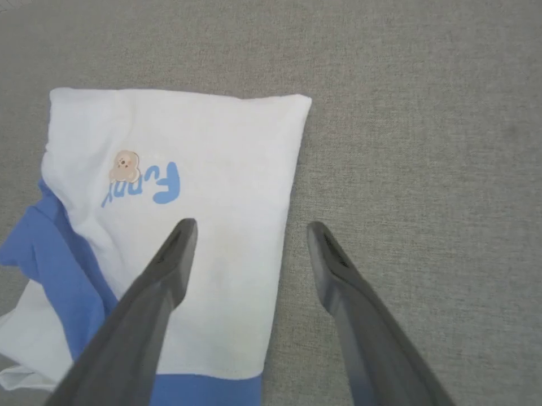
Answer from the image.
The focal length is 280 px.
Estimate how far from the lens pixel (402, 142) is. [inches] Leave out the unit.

6.7

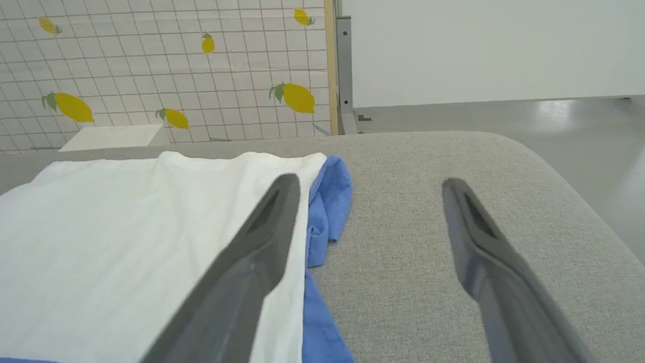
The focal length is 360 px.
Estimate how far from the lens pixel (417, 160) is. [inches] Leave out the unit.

17.5

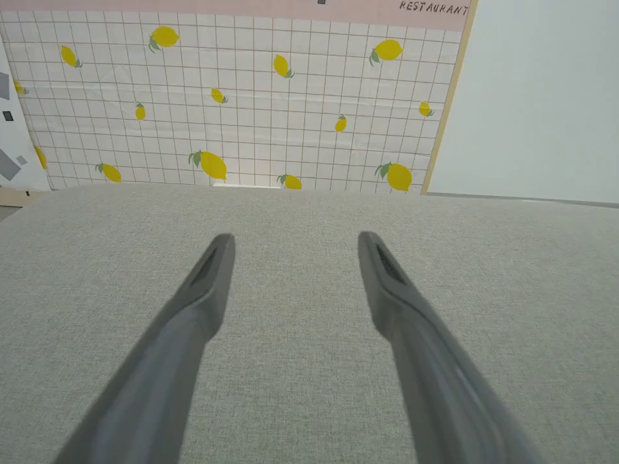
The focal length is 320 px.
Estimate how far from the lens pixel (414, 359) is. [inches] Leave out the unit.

3.3

